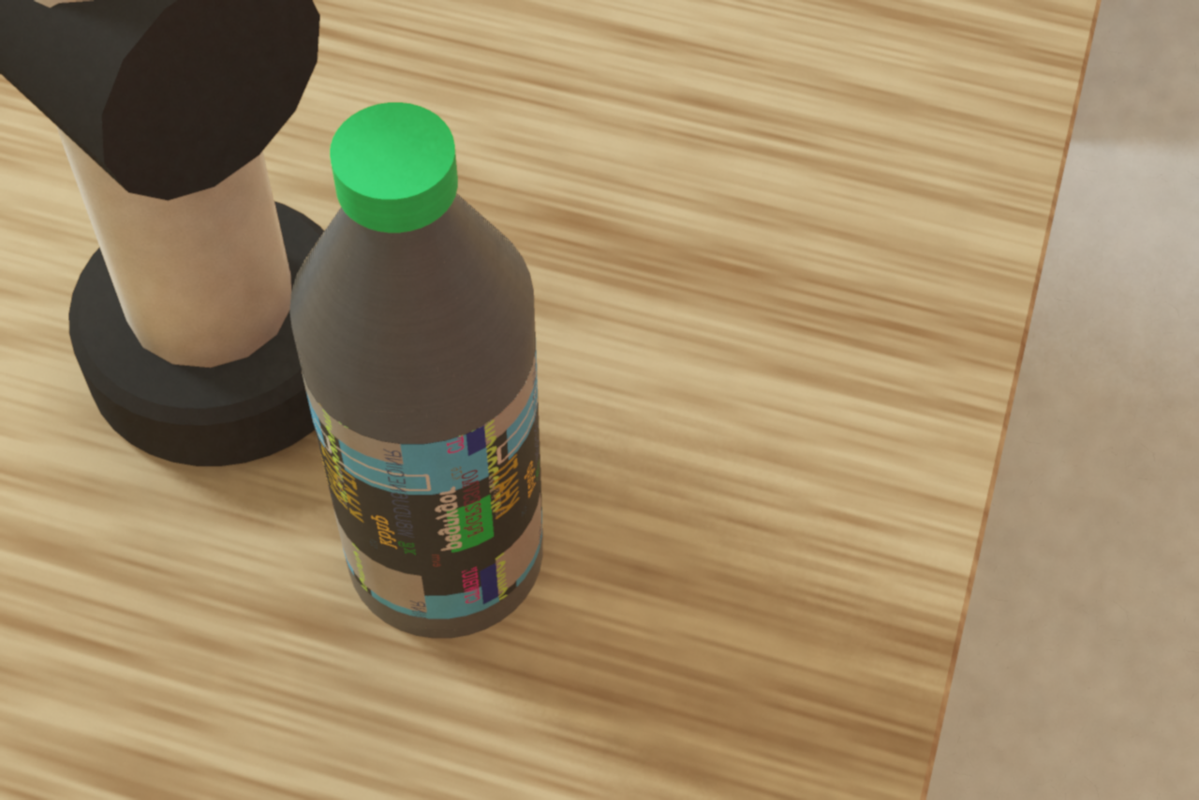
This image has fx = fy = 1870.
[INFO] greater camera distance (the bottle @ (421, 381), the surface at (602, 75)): The surface at (602, 75).
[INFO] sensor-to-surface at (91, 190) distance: 55.0 cm.
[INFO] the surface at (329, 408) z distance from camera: 50.2 cm.
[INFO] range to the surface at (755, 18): 75.1 cm.
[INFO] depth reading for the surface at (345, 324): 47.6 cm.
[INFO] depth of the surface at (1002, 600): 149.3 cm.
